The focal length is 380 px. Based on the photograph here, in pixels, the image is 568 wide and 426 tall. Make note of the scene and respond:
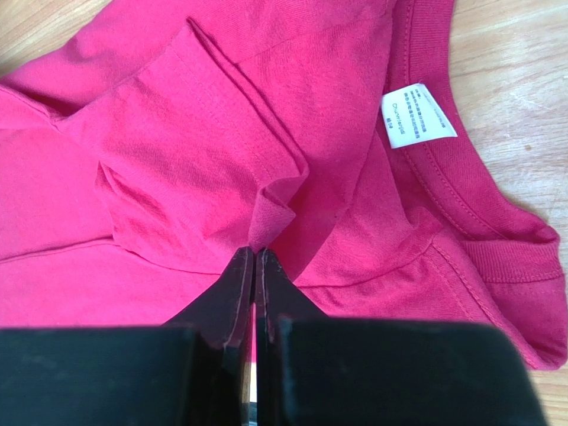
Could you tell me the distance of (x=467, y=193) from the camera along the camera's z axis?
182 mm

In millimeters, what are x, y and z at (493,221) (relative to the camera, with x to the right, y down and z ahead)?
(95, 4, 182)

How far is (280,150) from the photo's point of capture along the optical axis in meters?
0.197

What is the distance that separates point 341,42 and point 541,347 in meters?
0.167

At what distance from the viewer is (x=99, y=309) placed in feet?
1.044

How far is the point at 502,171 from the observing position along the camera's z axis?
0.178 metres

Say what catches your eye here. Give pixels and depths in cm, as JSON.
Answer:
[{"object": "white label", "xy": [418, 115], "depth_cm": 17.4}]

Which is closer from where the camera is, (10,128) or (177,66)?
(177,66)

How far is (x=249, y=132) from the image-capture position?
0.202 meters

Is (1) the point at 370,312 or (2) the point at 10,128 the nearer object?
(1) the point at 370,312

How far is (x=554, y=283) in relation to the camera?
0.177m

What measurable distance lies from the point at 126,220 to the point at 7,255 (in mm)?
192

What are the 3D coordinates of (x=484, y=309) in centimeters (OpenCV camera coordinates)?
(9.1, 4.4, 18.0)

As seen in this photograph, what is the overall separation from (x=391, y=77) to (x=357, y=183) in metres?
0.051

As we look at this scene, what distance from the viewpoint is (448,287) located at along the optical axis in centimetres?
18.6

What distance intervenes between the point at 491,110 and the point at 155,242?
20.2 cm

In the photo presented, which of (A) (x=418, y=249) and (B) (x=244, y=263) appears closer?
(B) (x=244, y=263)

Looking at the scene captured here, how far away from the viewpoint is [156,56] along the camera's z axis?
20.9 cm
